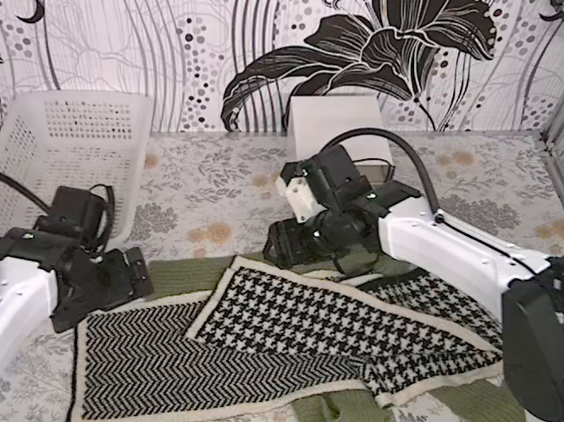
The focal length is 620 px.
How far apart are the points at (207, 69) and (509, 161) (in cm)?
60.7
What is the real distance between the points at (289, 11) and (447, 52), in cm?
30.9
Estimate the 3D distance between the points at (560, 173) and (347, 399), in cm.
69.1
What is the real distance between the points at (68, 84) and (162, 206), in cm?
30.1
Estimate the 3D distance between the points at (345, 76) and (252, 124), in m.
0.21
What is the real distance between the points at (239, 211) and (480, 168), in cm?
47.2
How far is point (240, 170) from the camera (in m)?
1.18
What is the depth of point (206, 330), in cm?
93.7
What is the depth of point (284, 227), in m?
0.85
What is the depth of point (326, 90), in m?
1.20
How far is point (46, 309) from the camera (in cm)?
58.7
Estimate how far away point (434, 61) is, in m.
1.15
